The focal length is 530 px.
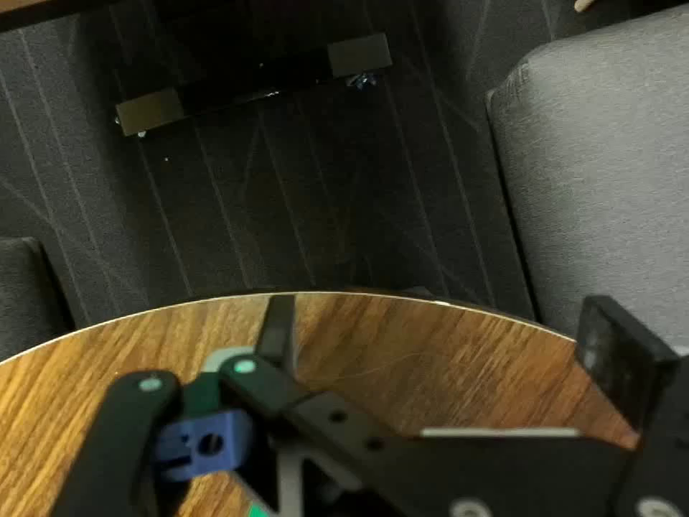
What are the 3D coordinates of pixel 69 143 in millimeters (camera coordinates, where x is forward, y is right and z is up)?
(1022, -538, 225)

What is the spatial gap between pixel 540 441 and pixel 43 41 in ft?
3.88

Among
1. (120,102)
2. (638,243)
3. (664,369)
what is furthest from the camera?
(120,102)

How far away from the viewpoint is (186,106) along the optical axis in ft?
3.34

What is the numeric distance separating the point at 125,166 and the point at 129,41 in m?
0.24

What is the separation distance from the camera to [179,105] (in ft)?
3.34

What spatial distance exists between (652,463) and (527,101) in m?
0.59

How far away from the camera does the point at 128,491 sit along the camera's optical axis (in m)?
0.08

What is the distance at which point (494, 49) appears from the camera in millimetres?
1009

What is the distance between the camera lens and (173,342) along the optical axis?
278 mm

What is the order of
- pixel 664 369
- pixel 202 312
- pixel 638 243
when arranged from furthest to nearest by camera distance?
pixel 638 243, pixel 202 312, pixel 664 369

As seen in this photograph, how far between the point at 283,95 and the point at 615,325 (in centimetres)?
95.4

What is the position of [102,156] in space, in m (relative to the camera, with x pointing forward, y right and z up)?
(1.025, -0.474, 0.201)

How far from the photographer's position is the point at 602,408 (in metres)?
0.29

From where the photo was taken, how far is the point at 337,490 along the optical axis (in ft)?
0.28

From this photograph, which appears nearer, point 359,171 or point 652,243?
point 652,243

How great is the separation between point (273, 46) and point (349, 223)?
368 millimetres

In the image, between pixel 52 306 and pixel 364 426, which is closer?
pixel 364 426

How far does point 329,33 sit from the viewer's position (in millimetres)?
1004

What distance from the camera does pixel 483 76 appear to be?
3.327 ft

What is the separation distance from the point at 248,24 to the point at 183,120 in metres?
0.22

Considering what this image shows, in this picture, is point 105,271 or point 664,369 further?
point 105,271

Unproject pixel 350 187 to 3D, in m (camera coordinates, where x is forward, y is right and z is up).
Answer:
(1.033, 0.012, 0.140)
